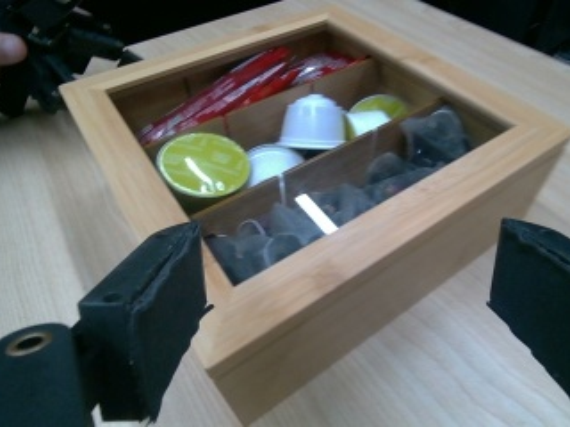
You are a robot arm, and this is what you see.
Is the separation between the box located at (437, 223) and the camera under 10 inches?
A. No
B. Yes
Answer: B. Yes
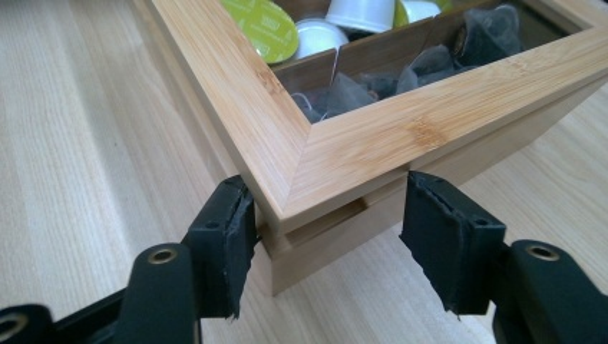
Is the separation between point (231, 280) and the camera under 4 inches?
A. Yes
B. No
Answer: A. Yes
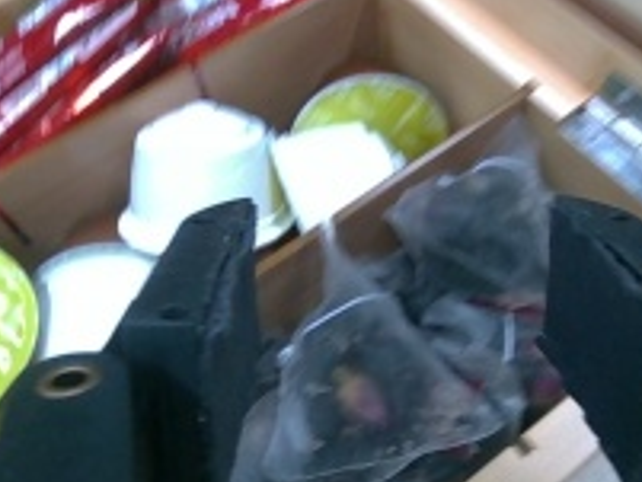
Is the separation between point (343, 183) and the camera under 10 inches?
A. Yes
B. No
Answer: A. Yes
